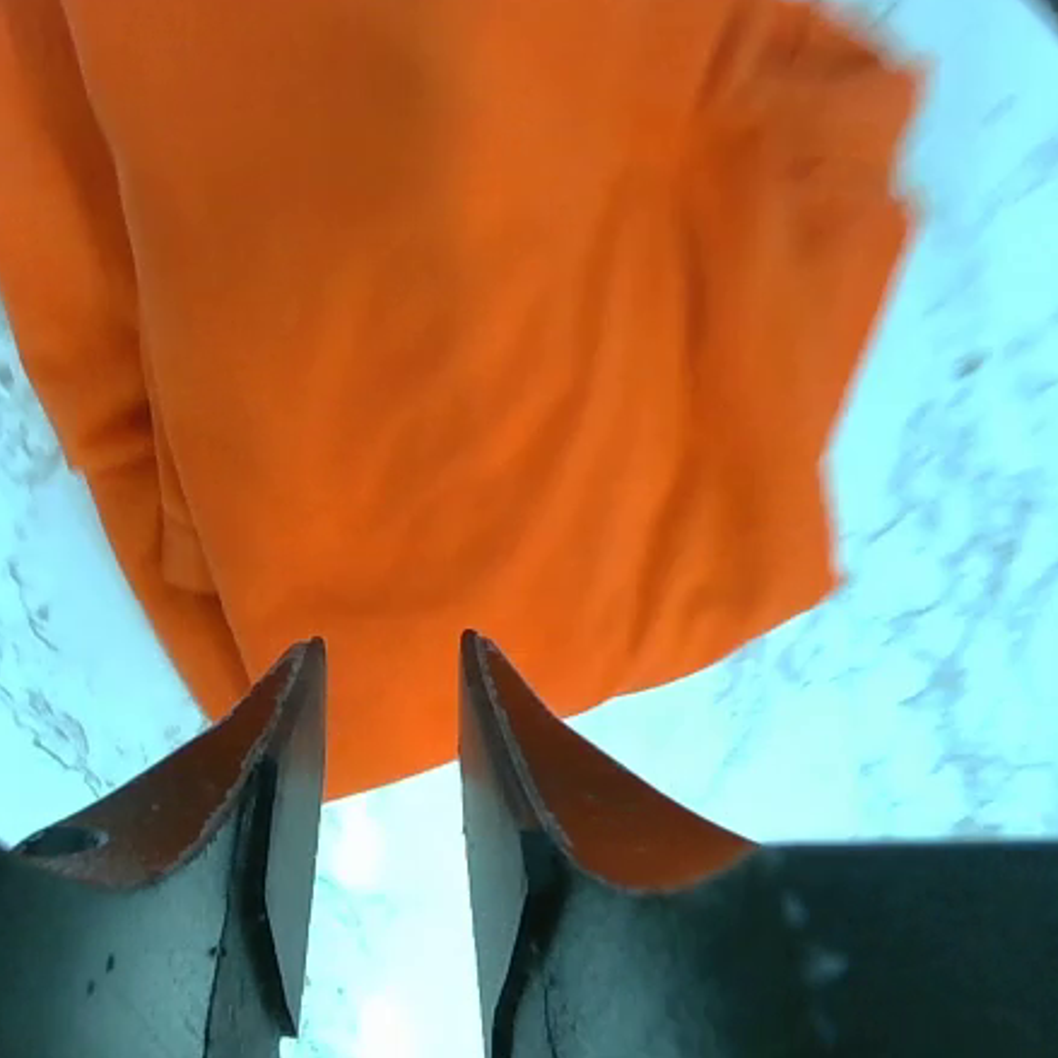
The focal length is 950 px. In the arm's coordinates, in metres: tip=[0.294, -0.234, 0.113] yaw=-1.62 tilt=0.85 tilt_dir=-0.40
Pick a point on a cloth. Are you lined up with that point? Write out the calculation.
Cloth: at (442, 295)
Where the gripper would land, going straight down: (284, 601)
Error right in the picture ≈ 0.035 m
Error up in the picture ≈ 0.068 m
Picture right, in the arm's axes = (cos(yaw), sin(yaw)) = (cos(-1.62), sin(-1.62)) = (-0.049, -0.999)
Picture up, in the arm's axes = (-sin(yaw), cos(yaw)) = (0.999, -0.049)
Move = error right · picture right + error up · picture up = 0.035 · (-0.049, -0.999) + 0.068 · (0.999, -0.049) = (0.066, -0.038) m
Goal = tip + move = (0.294, -0.234) + (0.066, -0.038) = (0.360, -0.272) m
Distance to move = √(0.066² + (-0.038)²) = 0.076 m
Lined up (within 0.02 m)? 0.076 ≥ 0.02, so no
